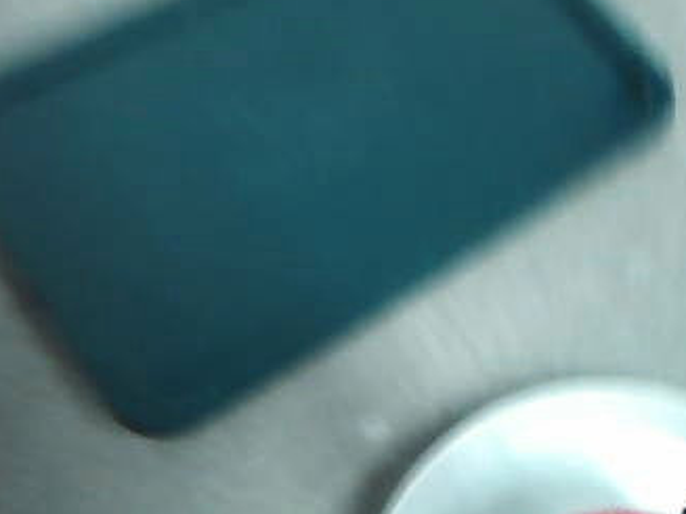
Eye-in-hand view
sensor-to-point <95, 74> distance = 38.8 cm
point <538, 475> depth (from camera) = 33.4 cm
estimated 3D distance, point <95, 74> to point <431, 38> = 14.2 cm
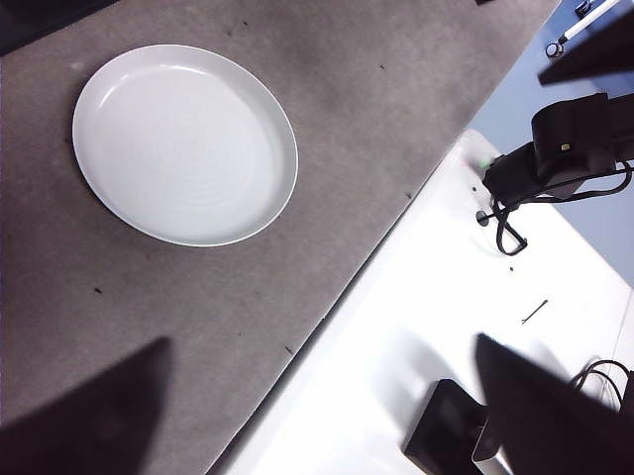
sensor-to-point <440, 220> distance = 51.1 cm
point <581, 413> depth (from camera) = 8.0 cm
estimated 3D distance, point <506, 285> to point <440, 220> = 11.3 cm
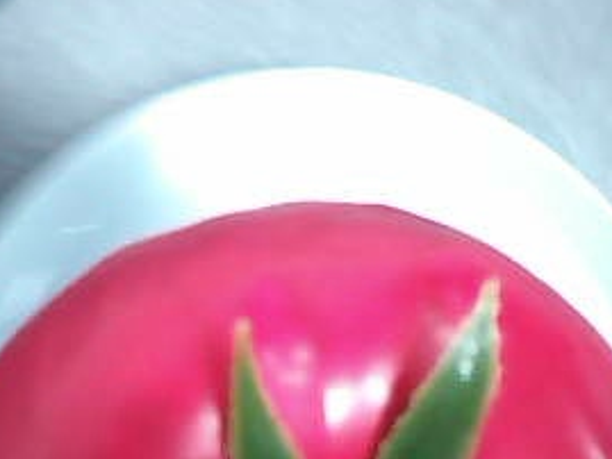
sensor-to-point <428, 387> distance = 9.7 cm
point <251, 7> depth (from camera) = 29.2 cm
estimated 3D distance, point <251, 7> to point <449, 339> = 20.7 cm
